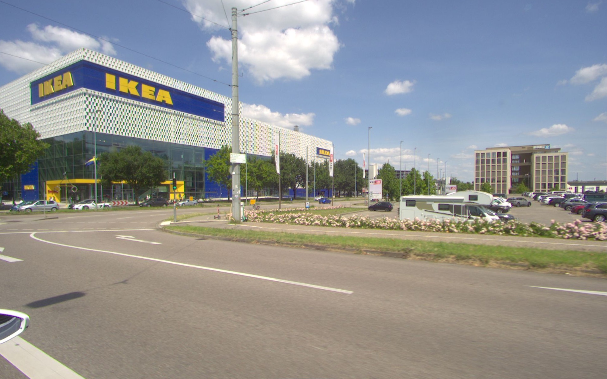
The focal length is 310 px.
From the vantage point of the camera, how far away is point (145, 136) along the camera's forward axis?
256ft

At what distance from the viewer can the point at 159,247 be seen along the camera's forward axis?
989 cm

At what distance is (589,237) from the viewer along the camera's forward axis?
9.88 m

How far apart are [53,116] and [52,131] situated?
3.47 metres

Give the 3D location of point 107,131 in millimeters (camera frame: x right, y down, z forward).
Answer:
(-44459, -13927, 70333)

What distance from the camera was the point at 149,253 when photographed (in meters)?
8.63

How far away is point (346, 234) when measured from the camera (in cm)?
1169

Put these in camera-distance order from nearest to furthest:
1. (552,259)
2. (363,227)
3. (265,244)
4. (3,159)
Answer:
(552,259), (265,244), (363,227), (3,159)

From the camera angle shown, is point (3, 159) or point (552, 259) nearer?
point (552, 259)

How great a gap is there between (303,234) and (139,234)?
26.7ft

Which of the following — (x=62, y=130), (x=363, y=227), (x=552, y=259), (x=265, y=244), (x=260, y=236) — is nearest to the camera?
(x=552, y=259)

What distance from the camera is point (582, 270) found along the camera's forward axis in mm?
6094

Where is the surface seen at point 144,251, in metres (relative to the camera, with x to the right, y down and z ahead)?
(-4.58, 1.56, 8.92)

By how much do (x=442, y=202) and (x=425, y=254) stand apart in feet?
58.5

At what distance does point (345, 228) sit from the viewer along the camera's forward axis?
46.1ft

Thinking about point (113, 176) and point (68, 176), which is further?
point (68, 176)

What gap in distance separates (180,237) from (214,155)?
69.6 m

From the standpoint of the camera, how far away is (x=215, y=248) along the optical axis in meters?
9.47

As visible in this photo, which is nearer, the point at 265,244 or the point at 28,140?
the point at 265,244

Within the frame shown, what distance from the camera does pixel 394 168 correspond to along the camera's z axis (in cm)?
7845

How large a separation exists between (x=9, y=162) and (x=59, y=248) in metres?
57.2

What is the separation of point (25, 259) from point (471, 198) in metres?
24.3

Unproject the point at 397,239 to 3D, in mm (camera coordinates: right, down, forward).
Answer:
(2840, 1299, 9381)
